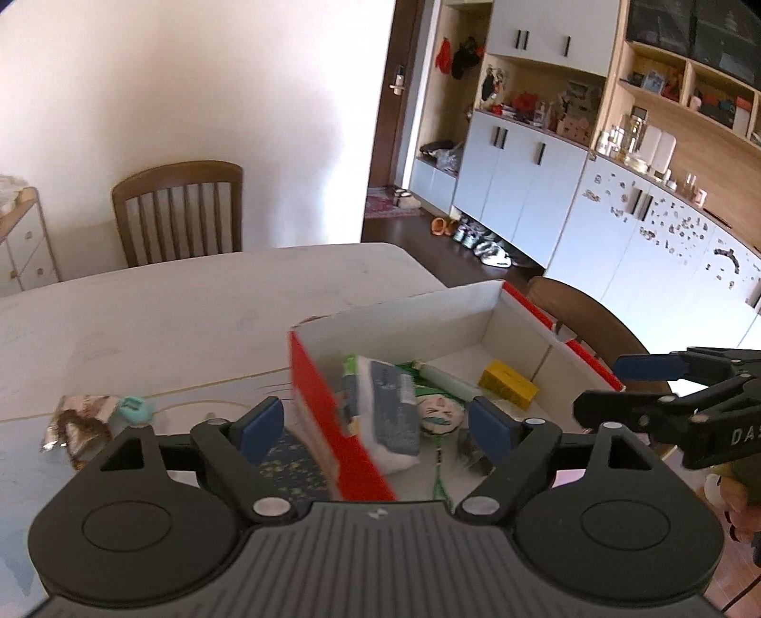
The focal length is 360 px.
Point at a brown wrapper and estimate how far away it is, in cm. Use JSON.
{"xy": [81, 419], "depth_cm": 24.6}
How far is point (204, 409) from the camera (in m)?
0.341
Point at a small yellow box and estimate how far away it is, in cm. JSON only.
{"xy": [508, 381], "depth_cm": 39.4}
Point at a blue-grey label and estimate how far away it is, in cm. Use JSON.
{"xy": [390, 409], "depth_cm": 31.3}
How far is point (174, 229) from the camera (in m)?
1.034
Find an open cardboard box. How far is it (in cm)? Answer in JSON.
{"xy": [395, 309], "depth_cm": 36.2}
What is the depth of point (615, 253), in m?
1.549
